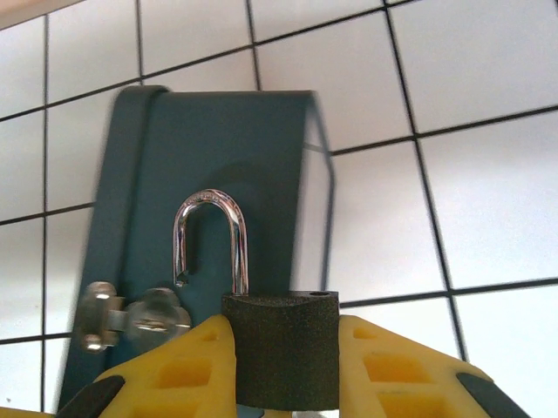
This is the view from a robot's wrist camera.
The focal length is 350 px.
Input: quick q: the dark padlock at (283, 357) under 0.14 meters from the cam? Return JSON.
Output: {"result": true}
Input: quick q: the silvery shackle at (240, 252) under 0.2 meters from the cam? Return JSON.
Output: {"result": true}
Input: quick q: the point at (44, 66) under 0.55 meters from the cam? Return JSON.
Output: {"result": true}
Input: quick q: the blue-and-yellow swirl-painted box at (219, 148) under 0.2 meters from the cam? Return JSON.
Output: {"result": true}
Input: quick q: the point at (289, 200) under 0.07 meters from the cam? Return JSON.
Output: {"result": false}
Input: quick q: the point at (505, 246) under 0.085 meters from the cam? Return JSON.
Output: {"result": false}
